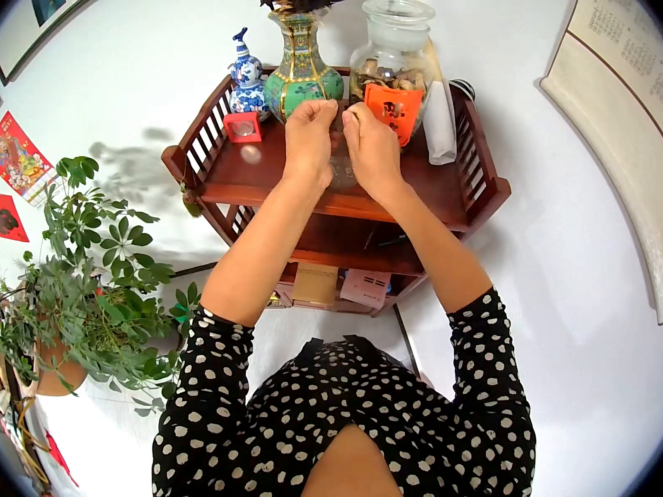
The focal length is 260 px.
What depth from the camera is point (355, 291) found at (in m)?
0.808

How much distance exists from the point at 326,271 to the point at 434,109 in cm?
65.7

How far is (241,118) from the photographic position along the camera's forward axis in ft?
1.434

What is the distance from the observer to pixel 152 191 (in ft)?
2.863

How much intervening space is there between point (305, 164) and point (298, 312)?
4.350 ft

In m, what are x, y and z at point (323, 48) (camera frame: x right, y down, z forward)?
(-0.019, -0.527, 0.520)

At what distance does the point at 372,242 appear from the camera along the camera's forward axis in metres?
0.704

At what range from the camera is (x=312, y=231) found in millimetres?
673

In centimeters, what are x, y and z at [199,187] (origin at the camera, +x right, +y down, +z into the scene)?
(-24.7, -11.3, 42.1)

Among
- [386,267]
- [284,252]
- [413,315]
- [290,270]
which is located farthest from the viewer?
[413,315]

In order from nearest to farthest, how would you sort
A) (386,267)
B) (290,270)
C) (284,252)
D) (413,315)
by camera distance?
(284,252) → (386,267) → (290,270) → (413,315)

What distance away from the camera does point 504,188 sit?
30.1 cm

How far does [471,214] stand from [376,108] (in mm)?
239

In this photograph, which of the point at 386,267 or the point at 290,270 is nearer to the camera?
the point at 386,267

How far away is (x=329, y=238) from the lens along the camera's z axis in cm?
67.1

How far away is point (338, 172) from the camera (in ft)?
1.290

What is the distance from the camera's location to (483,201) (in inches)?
13.71

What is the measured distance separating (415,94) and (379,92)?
0.064 metres

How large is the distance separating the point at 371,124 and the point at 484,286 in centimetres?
25.6

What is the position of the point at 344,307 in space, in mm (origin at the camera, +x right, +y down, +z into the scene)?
(67, 294, 1247)

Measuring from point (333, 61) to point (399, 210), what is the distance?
0.483 metres

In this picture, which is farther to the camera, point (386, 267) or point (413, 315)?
point (413, 315)
